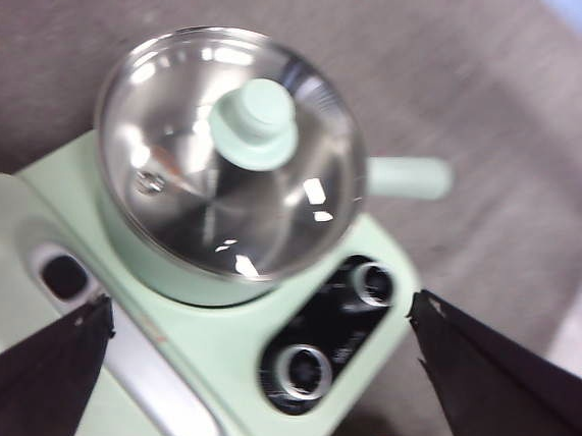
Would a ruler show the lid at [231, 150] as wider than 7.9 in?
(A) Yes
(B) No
B
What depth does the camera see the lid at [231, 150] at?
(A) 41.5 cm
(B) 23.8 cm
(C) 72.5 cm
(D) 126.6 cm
B
